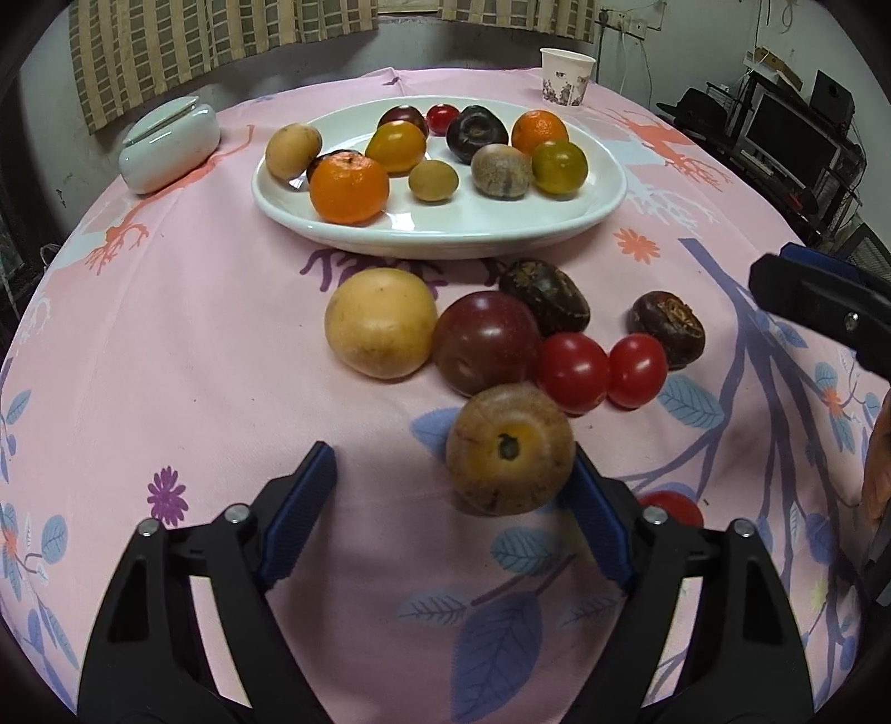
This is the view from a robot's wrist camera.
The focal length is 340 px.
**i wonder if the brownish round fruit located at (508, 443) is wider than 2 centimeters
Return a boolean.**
true

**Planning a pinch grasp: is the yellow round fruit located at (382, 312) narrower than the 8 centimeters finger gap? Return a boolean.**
true

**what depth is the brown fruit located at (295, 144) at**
around 17.3 centimeters

